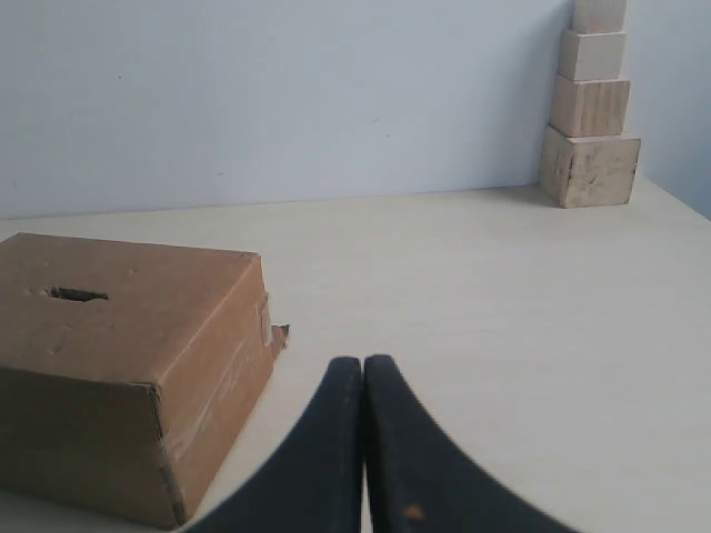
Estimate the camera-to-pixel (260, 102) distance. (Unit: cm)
61.6

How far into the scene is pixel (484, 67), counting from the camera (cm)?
61.8

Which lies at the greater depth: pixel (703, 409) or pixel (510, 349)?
pixel (510, 349)

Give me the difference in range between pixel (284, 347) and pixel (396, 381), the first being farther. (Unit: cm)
32.8

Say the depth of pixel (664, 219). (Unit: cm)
60.1

